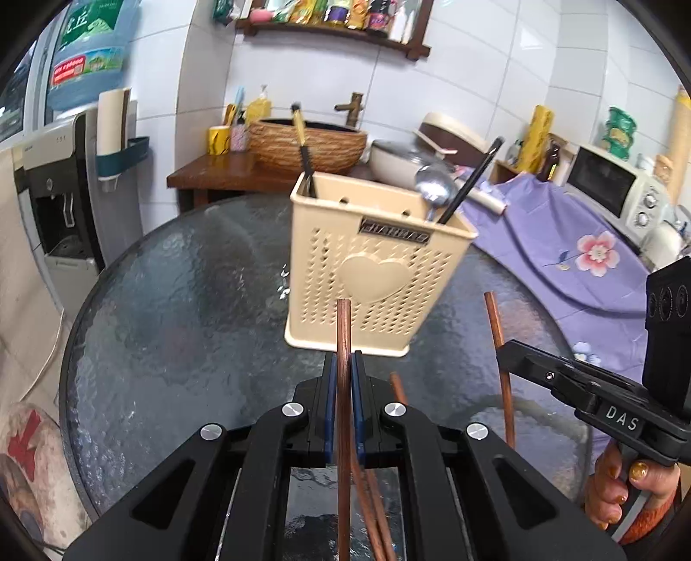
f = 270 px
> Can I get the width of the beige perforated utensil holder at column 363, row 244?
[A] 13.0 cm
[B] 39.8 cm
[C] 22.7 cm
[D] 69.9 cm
A
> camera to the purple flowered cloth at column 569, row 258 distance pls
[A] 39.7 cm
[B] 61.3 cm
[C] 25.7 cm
B
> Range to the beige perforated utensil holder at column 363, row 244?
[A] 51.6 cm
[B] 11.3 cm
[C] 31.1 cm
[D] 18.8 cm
D
